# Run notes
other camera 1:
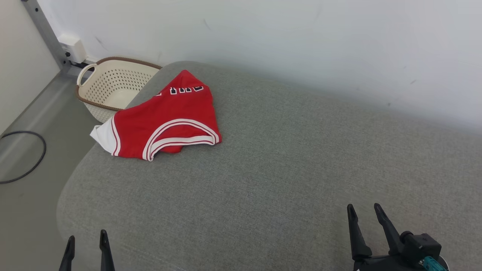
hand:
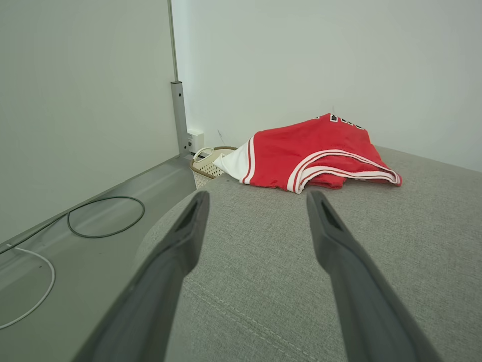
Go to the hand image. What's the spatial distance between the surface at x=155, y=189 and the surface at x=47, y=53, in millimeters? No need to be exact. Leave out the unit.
533
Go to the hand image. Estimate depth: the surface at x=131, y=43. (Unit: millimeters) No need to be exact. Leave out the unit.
706
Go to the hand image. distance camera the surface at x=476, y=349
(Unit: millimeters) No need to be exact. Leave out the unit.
171
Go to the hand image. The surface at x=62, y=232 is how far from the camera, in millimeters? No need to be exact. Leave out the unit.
750
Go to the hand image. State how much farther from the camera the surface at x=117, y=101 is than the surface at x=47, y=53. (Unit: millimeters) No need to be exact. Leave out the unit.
170
